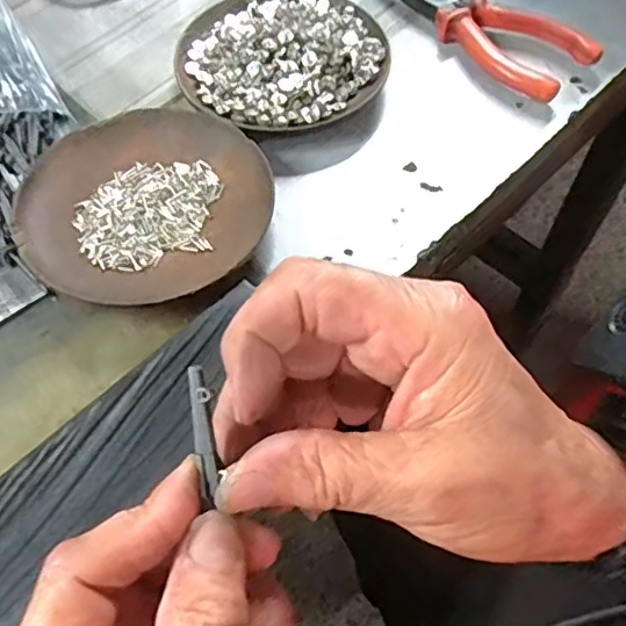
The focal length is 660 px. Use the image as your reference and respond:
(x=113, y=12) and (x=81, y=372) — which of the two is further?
(x=113, y=12)

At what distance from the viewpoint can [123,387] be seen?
0.838 feet

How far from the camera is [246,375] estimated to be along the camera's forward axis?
171mm

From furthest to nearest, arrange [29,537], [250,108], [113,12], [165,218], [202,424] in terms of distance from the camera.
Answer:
[113,12] > [250,108] > [165,218] > [29,537] > [202,424]

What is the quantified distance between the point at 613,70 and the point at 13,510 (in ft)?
1.21

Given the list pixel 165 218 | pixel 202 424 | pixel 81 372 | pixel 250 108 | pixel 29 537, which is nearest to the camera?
pixel 202 424

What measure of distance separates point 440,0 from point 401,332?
0.29 meters

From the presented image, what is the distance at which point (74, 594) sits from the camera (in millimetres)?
154

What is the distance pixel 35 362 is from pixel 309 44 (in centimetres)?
21.1

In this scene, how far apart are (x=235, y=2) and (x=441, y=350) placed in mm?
294

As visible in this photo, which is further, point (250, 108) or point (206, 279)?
point (250, 108)

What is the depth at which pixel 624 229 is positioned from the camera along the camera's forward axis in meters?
1.13

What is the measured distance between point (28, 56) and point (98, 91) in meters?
0.04

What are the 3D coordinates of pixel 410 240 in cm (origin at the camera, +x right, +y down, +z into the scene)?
(4.5, -3.4, 30.8)

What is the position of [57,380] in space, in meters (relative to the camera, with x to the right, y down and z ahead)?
(-0.106, 0.028, 0.272)

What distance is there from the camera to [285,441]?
0.569 feet

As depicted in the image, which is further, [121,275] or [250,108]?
[250,108]

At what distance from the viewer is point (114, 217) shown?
11.81 inches

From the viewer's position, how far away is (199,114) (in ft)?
1.10

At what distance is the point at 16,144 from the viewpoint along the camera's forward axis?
0.33 metres

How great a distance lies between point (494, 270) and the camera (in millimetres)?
809

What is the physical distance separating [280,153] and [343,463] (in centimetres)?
20.6

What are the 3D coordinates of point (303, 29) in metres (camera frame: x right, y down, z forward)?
(-0.005, -0.152, 0.352)
